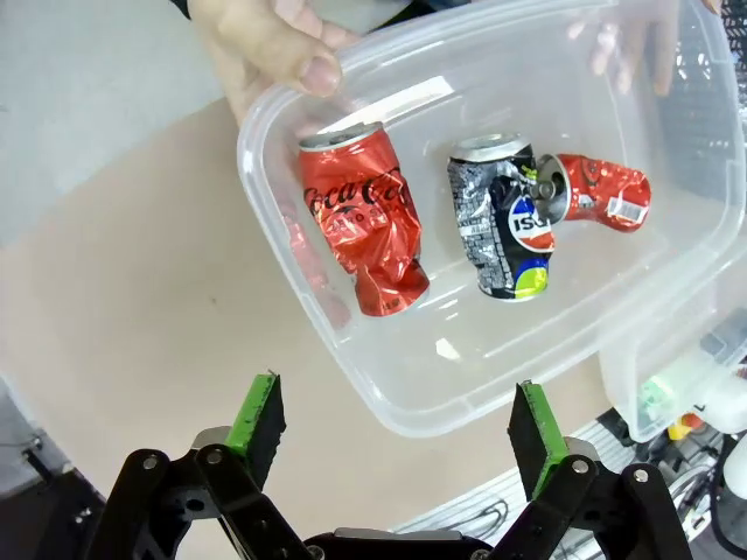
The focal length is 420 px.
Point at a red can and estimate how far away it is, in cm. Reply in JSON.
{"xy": [356, 191], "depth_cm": 23.6}
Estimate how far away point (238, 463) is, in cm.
9.5
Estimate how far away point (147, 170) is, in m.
0.36
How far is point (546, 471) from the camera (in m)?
0.10
